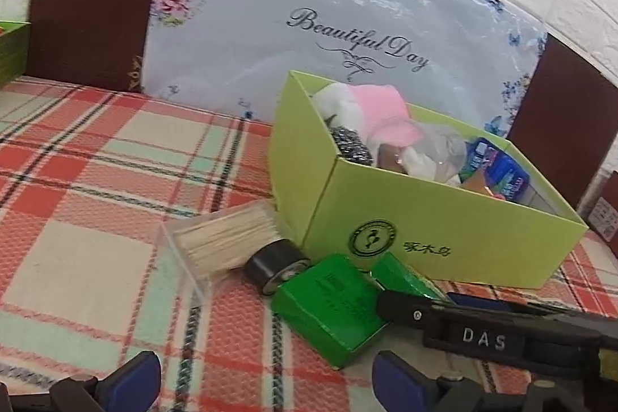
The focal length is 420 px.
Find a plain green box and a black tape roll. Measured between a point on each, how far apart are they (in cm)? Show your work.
Plain green box: at (339, 206), depth ≈ 26.1 cm
Black tape roll: at (279, 260), depth ≈ 25.3 cm
Offset in the image plane ≈ 5.1 cm
Depth offset = 26.1 - 25.3 = 0.8 cm
Distance = √(offset in the image plane² + depth offset²) = √(5.1² + 0.8²) = 5.2 cm
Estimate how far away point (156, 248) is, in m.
0.271
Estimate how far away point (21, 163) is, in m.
0.296
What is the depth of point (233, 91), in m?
0.473
